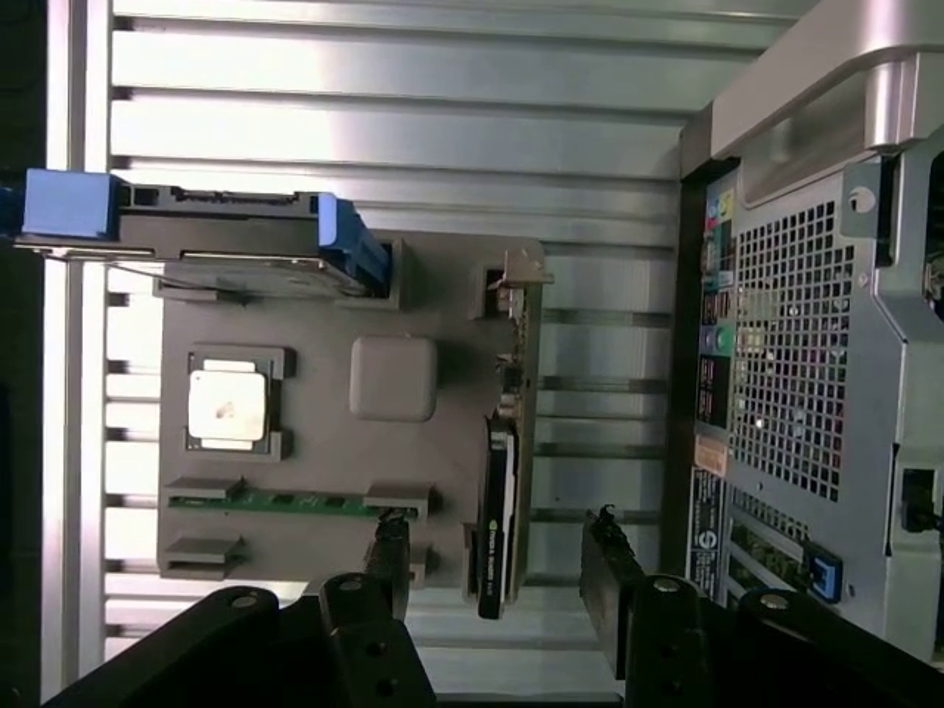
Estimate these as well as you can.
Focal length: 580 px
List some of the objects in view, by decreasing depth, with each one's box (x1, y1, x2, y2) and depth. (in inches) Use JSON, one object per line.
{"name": "green RAM stick", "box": [168, 488, 384, 518], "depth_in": 12.6}
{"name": "silver CPU chip", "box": [189, 361, 268, 450], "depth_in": 12.6}

